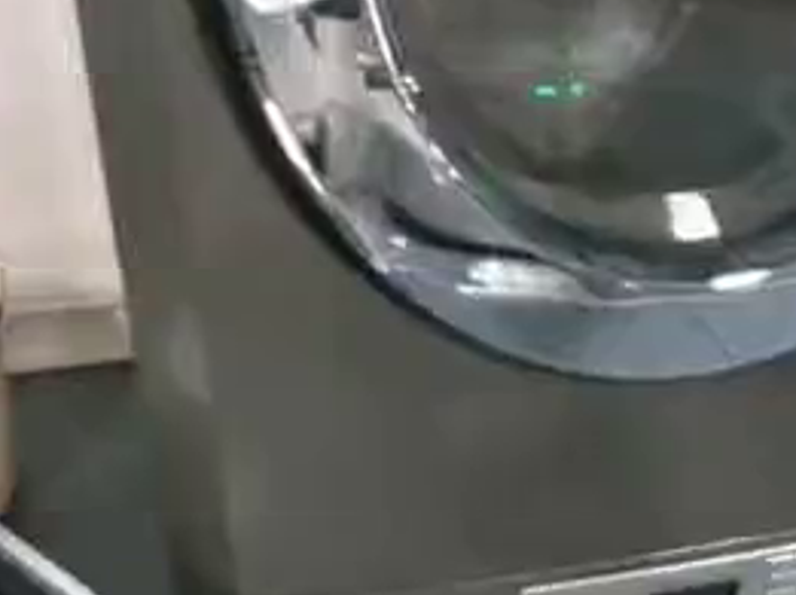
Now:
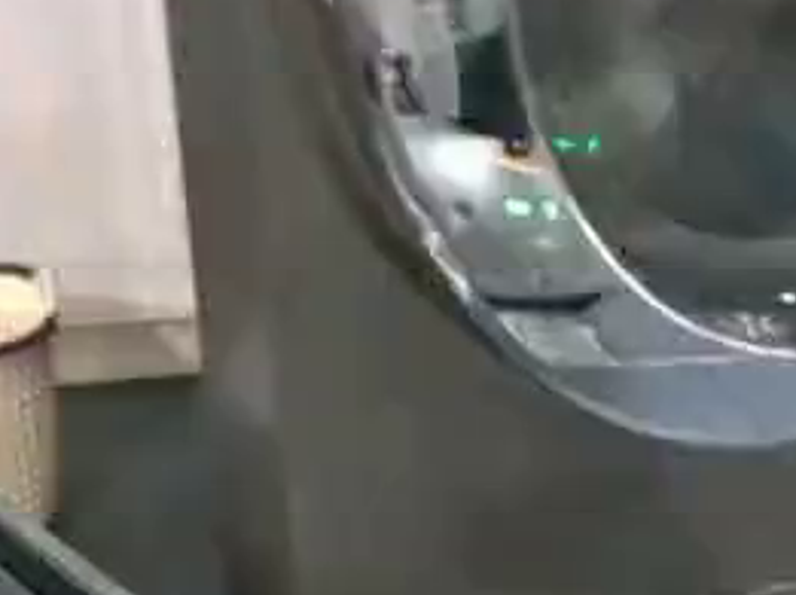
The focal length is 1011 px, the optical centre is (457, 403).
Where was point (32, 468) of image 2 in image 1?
out of view
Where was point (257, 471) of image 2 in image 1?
[195, 448]
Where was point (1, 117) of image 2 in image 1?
out of view
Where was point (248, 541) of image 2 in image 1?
[191, 518]
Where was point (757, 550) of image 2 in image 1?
[693, 510]
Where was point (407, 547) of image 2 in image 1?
[346, 518]
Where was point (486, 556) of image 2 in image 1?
[425, 524]
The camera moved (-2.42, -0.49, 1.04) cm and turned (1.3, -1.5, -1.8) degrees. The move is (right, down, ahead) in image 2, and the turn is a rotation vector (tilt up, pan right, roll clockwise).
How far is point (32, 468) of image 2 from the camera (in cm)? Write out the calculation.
Match in image 1: out of view, so can't triangulate
Depth by eye ≈ 96.3 cm
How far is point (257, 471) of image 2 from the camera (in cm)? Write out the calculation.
Match in image 1: (195, 448)
Lens distortion: small
Without the rotation = (195, 448) rotated by (-1.3, 1.5, 1.8) degrees = (221, 463)
Disparity in x = 221 - 257 = -36 px
Pixels from centre = 221 - 457 = -236 px
Depth = (focal length * move right - pixels from centre * move ahead) / disparity = (1011 * (-2.42) - (-236) * 1.04) / (-36) = (-2446.62 - (-245.44)) / (-36) = -2201.18 / (-36) = 61.1 cm
